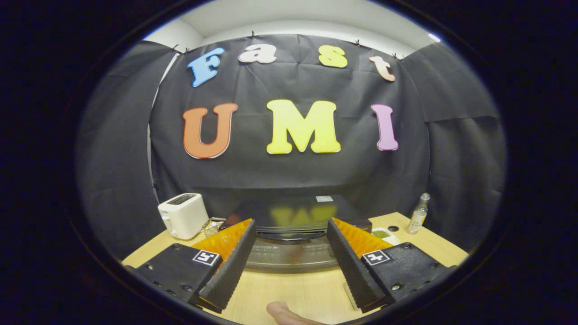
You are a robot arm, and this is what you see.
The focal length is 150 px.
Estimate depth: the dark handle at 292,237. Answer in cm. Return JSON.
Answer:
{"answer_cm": 23.3}
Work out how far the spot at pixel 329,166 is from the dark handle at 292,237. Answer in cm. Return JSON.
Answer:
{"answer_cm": 46.8}
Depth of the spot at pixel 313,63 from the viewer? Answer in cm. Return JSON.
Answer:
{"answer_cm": 62.4}
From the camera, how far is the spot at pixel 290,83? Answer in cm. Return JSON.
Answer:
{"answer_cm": 62.5}
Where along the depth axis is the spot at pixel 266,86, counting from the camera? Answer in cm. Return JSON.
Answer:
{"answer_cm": 61.4}
